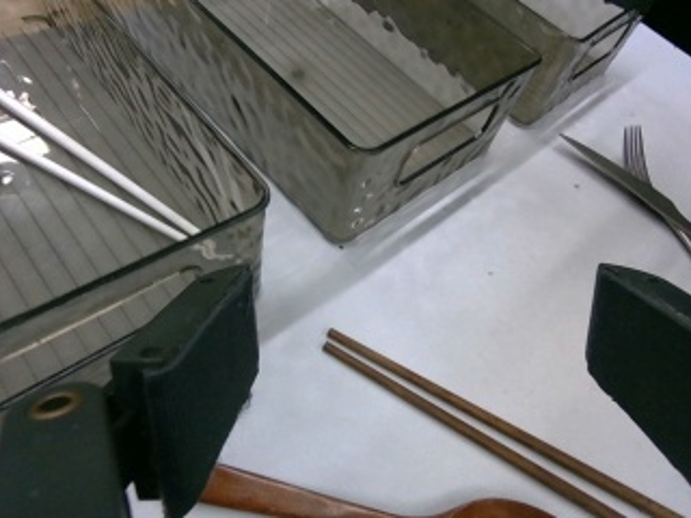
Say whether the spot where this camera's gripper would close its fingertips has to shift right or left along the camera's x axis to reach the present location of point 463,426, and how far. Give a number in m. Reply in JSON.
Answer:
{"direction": "right", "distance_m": 0.037}

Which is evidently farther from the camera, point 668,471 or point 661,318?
point 668,471

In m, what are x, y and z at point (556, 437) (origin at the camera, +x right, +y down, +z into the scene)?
(0.106, 0.090, 0.227)

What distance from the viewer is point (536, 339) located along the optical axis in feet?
0.839

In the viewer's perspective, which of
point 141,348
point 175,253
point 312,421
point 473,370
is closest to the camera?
point 141,348

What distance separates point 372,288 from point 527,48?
17.1 centimetres

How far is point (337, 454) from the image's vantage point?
0.686 ft

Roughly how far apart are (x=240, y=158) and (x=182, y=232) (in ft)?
0.261

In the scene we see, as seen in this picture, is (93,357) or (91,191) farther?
(91,191)

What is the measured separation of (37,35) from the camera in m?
0.315

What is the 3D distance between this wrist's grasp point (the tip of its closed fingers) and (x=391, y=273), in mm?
152

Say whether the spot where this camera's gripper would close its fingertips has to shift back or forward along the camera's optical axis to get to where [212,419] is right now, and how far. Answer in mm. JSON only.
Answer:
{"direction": "back", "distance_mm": 33}

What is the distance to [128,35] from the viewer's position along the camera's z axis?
22.3 centimetres

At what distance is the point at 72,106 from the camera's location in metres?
0.288

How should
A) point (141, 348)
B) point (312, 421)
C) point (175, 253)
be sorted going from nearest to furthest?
point (141, 348) → point (175, 253) → point (312, 421)

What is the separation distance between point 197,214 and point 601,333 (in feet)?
0.718

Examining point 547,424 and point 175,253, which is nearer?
point 175,253

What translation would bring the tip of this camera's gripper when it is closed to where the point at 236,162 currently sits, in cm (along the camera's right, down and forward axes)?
(-6.3, -4.6, 8.0)

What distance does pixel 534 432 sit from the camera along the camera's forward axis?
0.227 meters

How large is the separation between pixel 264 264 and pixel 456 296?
10.8 cm

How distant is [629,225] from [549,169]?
0.069 metres

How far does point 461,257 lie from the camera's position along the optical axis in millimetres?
278

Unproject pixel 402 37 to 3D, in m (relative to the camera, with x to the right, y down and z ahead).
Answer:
(0.043, -0.163, 0.343)

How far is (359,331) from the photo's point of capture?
0.795 ft

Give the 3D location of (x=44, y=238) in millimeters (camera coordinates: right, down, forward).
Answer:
(-146, -10, 240)

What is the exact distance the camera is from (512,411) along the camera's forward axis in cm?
23.1

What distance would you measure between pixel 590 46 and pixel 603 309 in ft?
0.988
